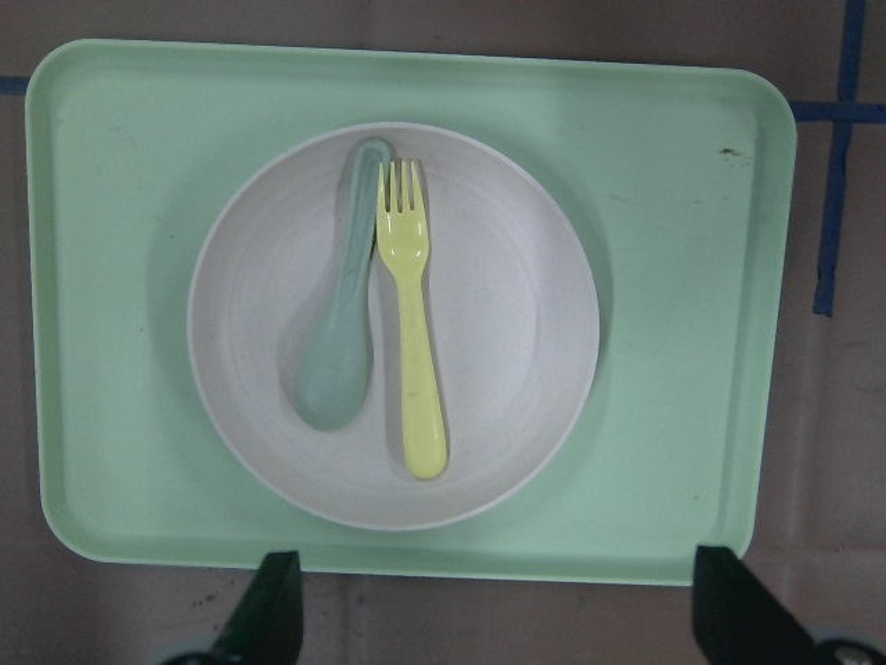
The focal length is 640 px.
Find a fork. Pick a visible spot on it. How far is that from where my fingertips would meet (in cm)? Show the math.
Where the fingertips would meet: pixel (493, 564), depth ~ 16.0 cm
Fork: pixel (402, 222), depth ~ 31.8 cm
Forward = object depth - fingertip depth = 31.8 - 16.0 = 15.8 cm
Right of the fingertips ~ -3.3 cm
Down from the fingertips ~ -11.2 cm
Straight-line distance = sqrt(forward**2 + right**2 + down**2) = sqrt(15.8**2 + (-3.3)**2 + (-11.2)**2) = 19.6 cm
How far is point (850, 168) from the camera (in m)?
0.332
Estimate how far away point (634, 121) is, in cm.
32.6
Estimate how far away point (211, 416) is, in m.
0.318
